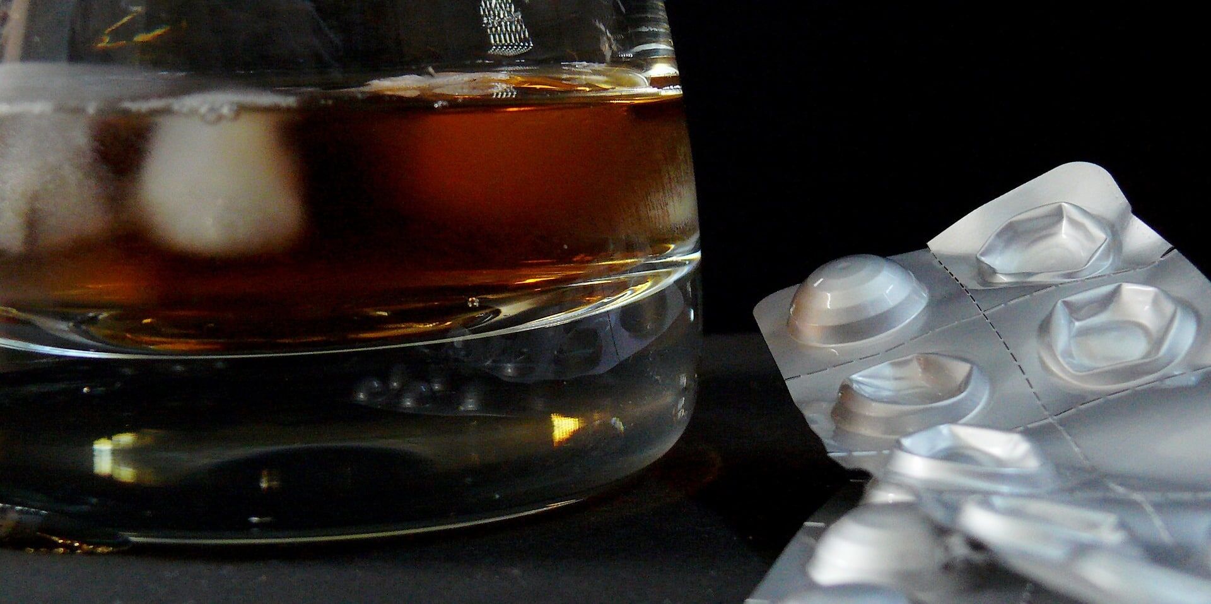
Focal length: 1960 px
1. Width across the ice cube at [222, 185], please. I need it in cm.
~1.7 centimetres.
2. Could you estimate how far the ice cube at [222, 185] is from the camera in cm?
~21.1 centimetres.
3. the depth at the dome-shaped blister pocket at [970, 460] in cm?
~19.7 centimetres.
